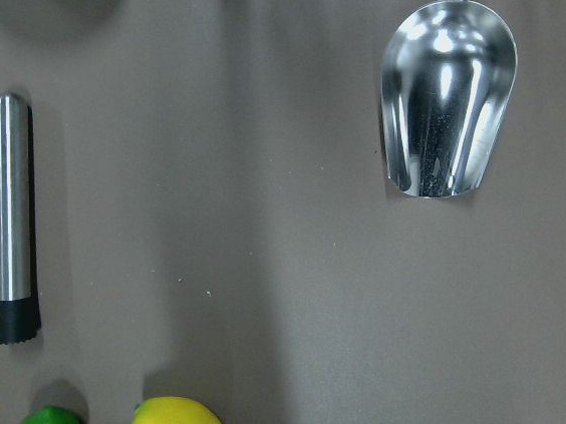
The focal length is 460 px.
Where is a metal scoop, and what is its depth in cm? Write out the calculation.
Pixel: (451, 55)
Edge pixels: (382, 71), (515, 71)
Apparent span = 515 − 382 = 133 px
Real span ≈ 9.4 cm
Depth = focal length × real span ÷ apparent span = 460 × 9.4 ÷ 133 = 32.5 cm
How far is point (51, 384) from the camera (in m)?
0.399
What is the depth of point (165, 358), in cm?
39.1
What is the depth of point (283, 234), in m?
0.384
